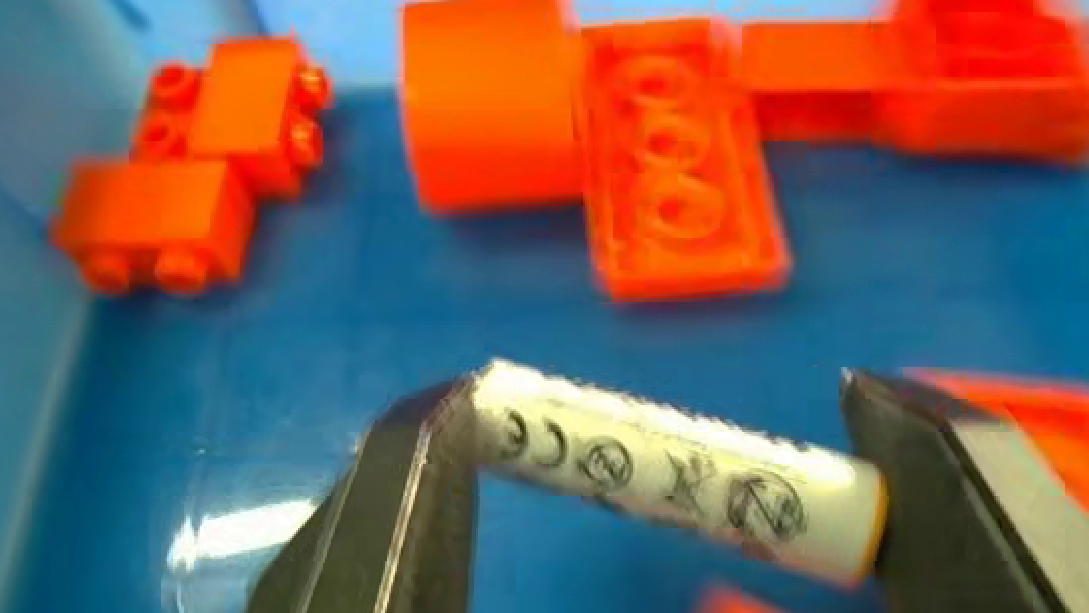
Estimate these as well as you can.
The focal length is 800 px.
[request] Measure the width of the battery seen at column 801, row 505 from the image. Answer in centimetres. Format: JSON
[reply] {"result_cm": 1.3}
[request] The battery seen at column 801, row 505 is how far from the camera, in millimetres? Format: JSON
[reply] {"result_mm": 89}
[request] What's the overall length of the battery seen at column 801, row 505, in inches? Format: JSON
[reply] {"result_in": 1.9}
